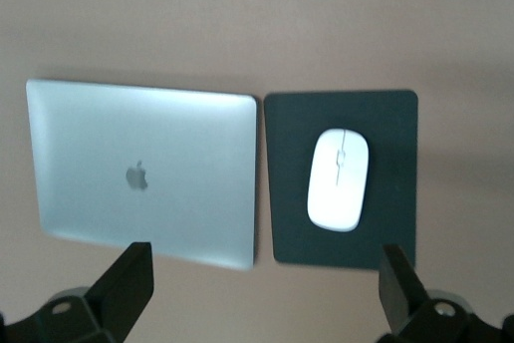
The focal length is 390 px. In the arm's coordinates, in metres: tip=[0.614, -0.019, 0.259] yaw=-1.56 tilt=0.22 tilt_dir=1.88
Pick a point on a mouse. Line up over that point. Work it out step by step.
Mouse: at (341, 153)
Spot straight below the gripper: (331, 140)
Offset right in the image ≈ 0.011 m
Offset up in the image ≈ -0.012 m
Image right, in the arm's axes = (cos(yaw), sin(yaw)) = (cos(-1.56), sin(-1.56)) = (0.011, -1.000)
Image up, in the arm's axes = (-sin(yaw), cos(yaw)) = (1.000, 0.011)
Move = offset right × image right + offset up × image up = 0.011 × (0.011, -1.000) + (-0.012) × (1.000, 0.011) = (-0.012, -0.011) m
Target = tip + move = (0.614, -0.019) + (-0.012, -0.011) = (0.602, -0.030) m
Distance to move = √((-0.012)² + (-0.011)²) = 0.016 m
Lined up before moving (within 0.02 m)? 0.016 < 0.02, so yes
